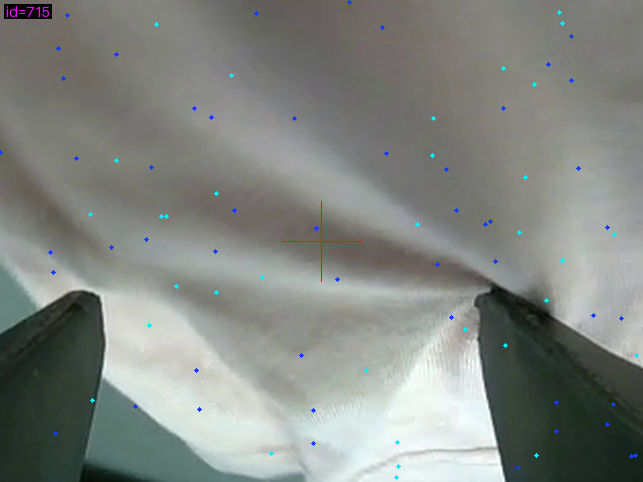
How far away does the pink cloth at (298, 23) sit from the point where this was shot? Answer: ~10.8 cm
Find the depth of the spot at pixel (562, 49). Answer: ~11.0 cm
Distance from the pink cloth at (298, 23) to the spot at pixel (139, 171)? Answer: ~4.2 cm
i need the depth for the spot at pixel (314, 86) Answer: ~11.6 cm
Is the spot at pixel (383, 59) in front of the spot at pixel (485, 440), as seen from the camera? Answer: yes
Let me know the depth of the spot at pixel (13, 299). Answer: ~17.6 cm
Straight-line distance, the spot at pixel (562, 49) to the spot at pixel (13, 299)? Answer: ~12.8 cm
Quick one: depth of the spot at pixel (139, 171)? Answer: ~13.3 cm
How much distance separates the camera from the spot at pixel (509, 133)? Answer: ~12.2 cm
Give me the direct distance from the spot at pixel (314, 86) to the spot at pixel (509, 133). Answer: ~3.1 cm
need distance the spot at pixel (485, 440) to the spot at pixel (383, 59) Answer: ~11.9 cm
